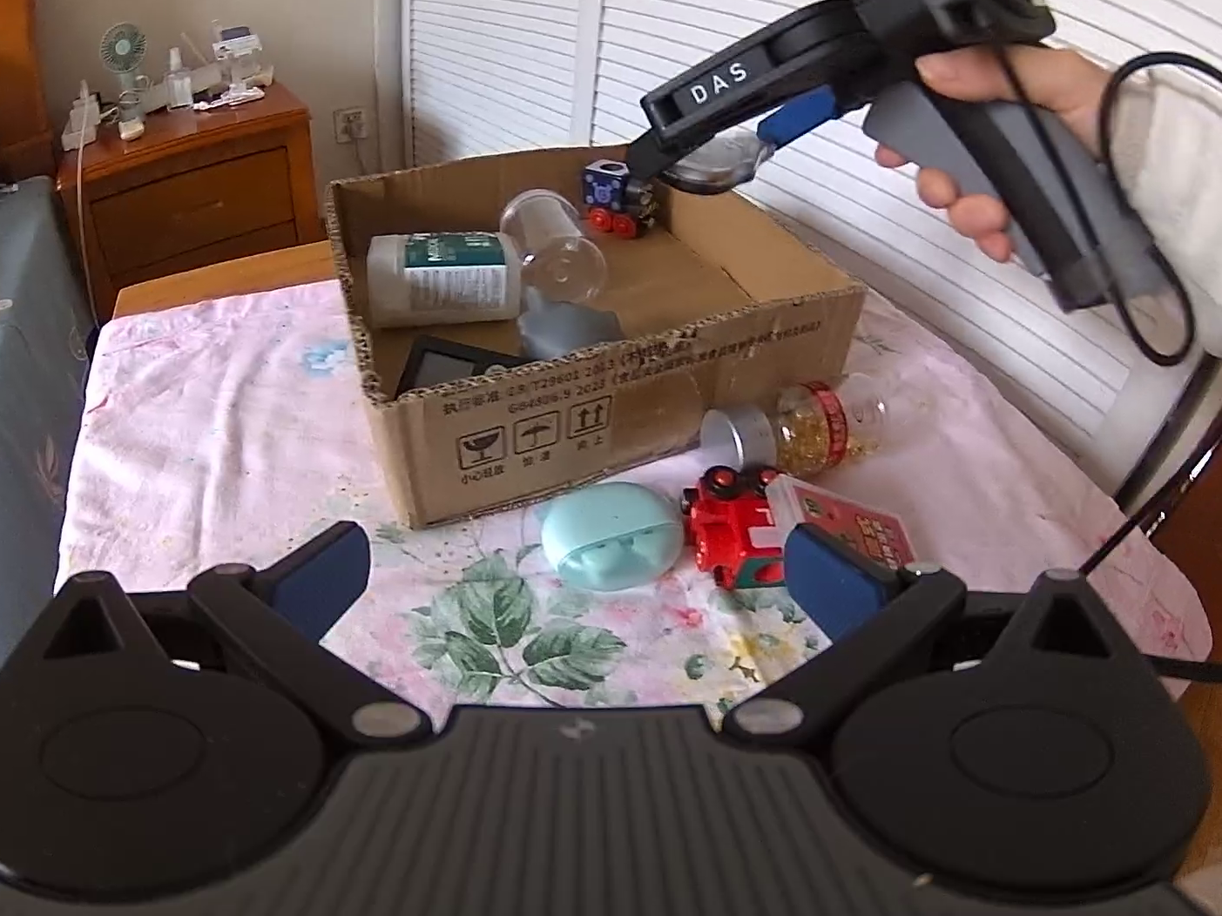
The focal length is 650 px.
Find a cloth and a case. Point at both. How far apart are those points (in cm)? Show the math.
Cloth: pixel (237, 400), depth ≈ 33.7 cm
Case: pixel (611, 540), depth ≈ 25.9 cm
Difference in the image plane ≈ 21.6 cm
Depth difference = 33.7 - 25.9 = 7.8 cm
Straight-line distance = sqrt(difference in the image plane^2 + depth difference^2) = sqrt(21.6^2 + 7.8^2) = 23.0 cm
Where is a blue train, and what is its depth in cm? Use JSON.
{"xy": [620, 196], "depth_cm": 46.1}
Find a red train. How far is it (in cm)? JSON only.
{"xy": [733, 531], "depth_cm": 26.1}
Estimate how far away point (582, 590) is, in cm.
26.1
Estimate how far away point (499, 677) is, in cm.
22.9
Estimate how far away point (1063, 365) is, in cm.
45.7
